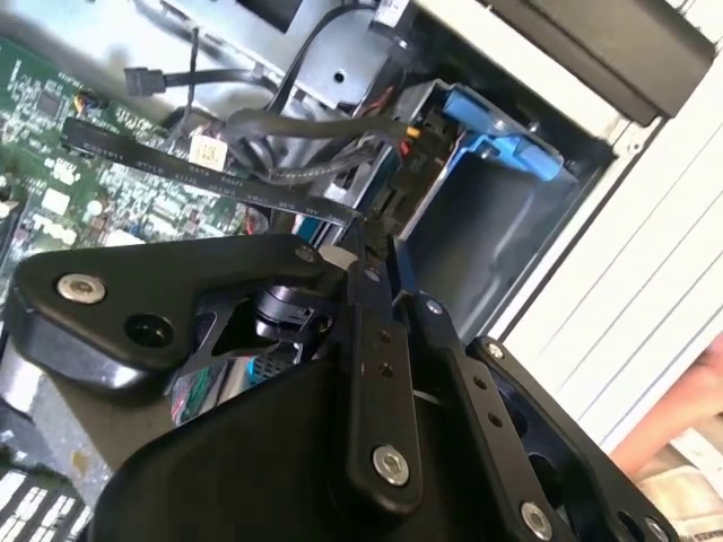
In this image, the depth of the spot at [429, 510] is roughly 0.067 metres.
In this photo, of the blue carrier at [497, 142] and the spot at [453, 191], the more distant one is the spot at [453, 191].
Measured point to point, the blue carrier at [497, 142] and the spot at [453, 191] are 0.099 metres apart.
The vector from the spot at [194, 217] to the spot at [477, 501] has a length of 0.265 metres.
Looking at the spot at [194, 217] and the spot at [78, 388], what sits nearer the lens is the spot at [78, 388].
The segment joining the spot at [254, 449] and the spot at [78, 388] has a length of 0.027 metres.
